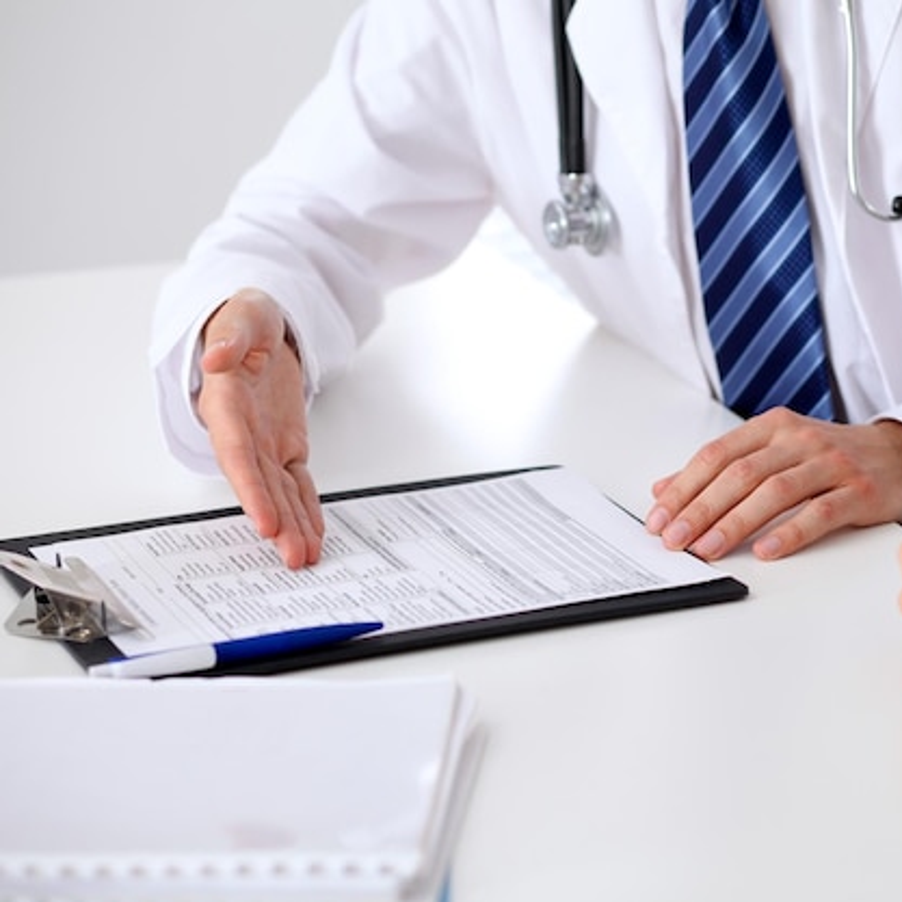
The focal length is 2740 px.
length estimate for the blue pen at (x=230, y=652): 0.4 ft
farther object (the stethoscope chest piece at (x=578, y=215) | the blue pen at (x=230, y=652)): the stethoscope chest piece
